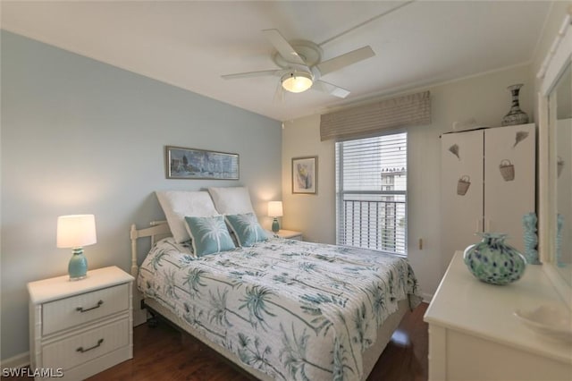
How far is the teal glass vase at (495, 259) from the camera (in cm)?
111.7
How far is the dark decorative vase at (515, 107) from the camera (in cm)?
222.3
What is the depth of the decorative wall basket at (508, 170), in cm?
217.6
